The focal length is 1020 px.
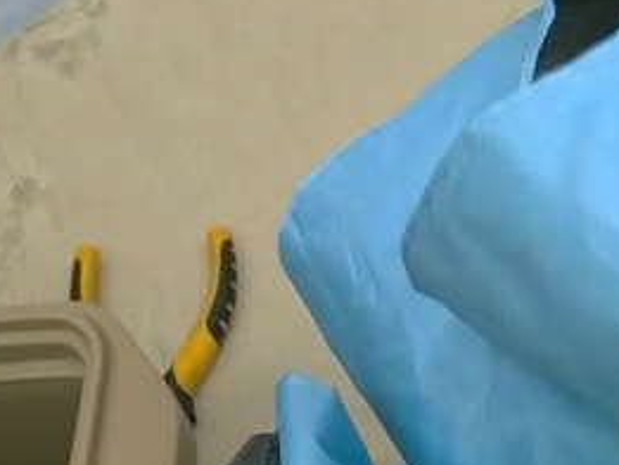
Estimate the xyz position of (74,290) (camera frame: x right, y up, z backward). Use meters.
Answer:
(-0.106, -0.027, -0.467)

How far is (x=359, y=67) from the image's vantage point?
1.781 feet

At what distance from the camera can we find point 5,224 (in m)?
0.52

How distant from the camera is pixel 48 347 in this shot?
260mm

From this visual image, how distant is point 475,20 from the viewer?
0.55 m

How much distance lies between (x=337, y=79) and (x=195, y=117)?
0.252ft

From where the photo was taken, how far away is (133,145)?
1.757ft

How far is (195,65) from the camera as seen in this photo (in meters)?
0.56

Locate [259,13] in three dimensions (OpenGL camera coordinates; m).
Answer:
(-0.027, 0.122, -0.581)

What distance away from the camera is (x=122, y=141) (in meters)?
0.54

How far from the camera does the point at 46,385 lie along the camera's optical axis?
263 millimetres

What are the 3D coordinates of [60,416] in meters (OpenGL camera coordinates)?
(-0.067, -0.050, -0.275)

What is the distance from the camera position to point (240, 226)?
0.49 m
